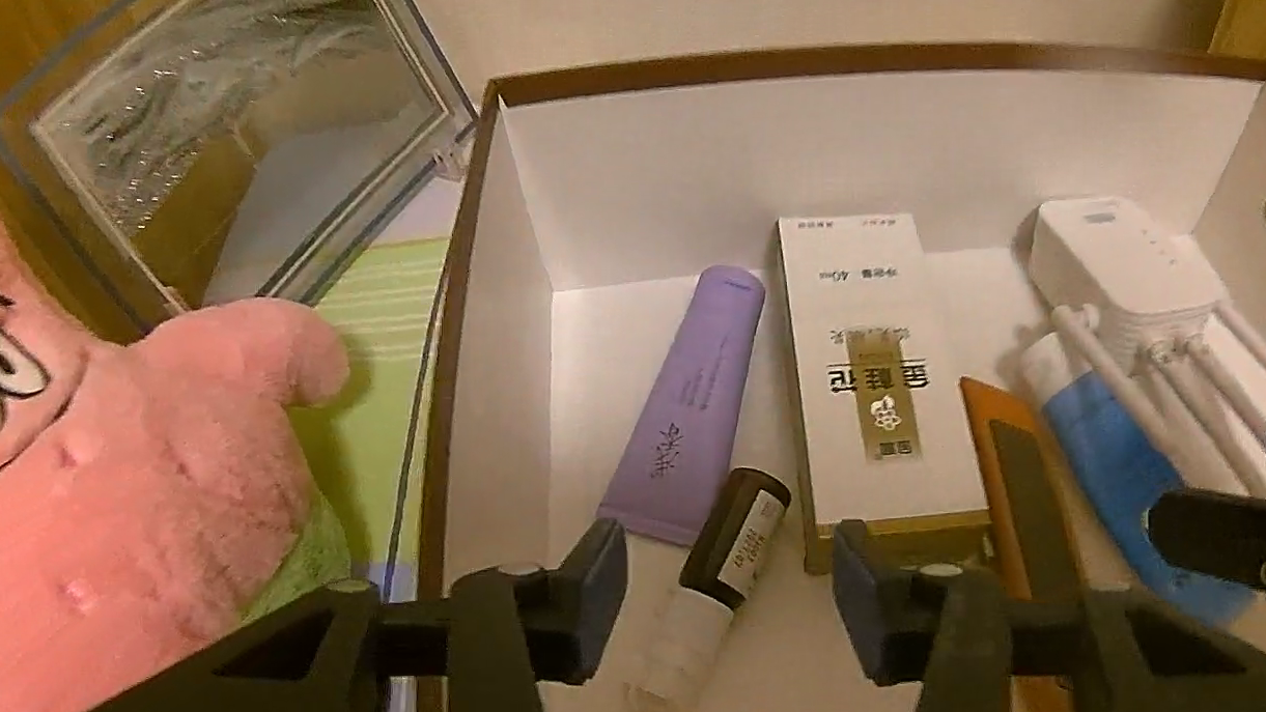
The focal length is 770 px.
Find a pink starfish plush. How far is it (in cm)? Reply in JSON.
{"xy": [108, 495], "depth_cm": 14.6}
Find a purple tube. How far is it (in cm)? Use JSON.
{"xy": [673, 467], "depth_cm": 27.7}
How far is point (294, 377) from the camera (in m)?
0.24
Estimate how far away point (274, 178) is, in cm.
31.0
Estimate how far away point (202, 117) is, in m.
0.27
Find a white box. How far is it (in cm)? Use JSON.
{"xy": [885, 454], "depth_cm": 25.3}
